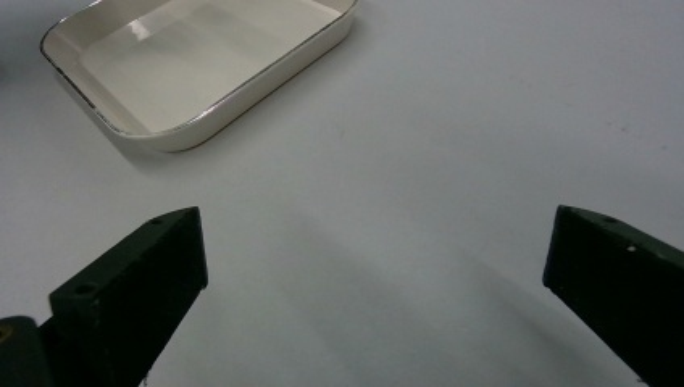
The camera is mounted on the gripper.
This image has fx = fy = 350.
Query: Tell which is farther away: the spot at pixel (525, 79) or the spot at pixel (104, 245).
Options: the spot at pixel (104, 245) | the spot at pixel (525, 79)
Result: the spot at pixel (525, 79)
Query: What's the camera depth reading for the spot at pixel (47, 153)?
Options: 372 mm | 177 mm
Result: 177 mm
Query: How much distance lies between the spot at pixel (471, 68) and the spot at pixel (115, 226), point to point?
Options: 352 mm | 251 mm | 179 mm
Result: 179 mm
